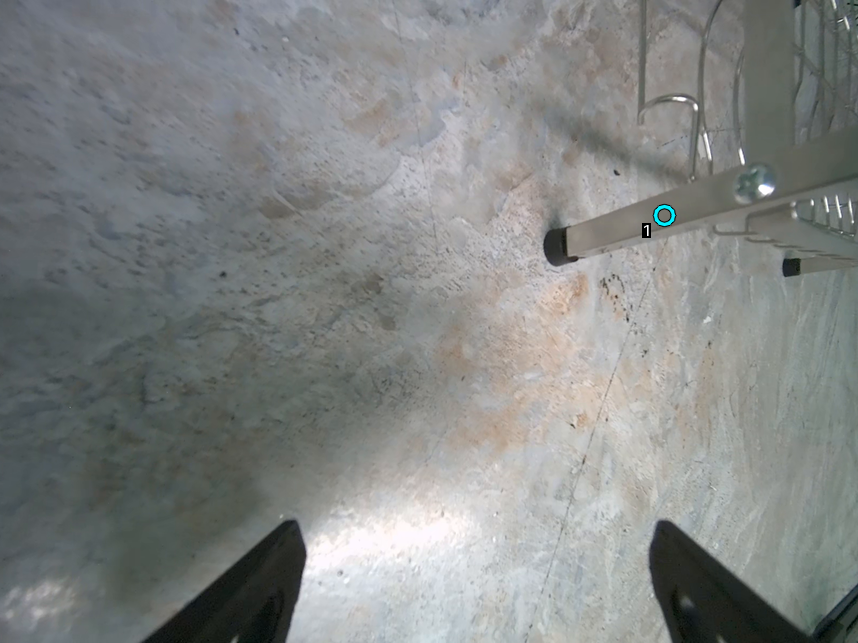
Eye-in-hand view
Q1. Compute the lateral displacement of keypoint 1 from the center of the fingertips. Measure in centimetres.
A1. 6.4 to the right

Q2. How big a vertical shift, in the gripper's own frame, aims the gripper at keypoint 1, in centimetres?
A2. 6.6 up

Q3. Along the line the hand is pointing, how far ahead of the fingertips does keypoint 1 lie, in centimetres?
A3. 6.1

